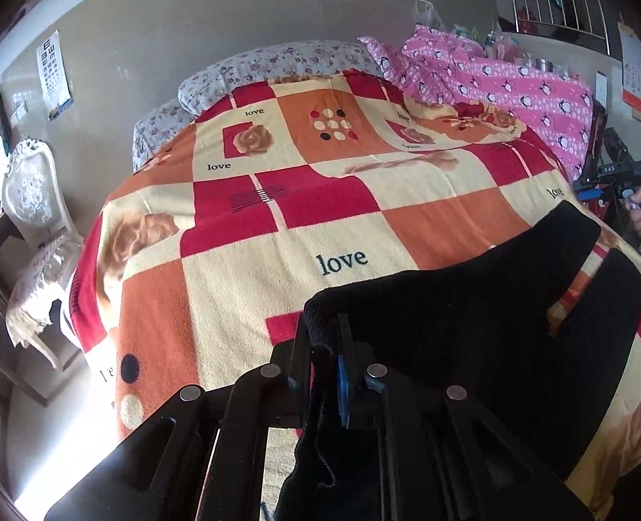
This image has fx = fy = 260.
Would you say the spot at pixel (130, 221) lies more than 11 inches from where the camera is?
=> yes
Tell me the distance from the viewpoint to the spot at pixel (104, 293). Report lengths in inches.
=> 13.5 inches
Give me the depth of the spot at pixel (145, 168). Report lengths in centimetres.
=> 54.6 centimetres
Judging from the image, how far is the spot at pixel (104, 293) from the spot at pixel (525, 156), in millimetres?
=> 881 millimetres
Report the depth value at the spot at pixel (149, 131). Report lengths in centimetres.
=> 69.7 centimetres
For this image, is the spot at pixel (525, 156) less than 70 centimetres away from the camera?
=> yes
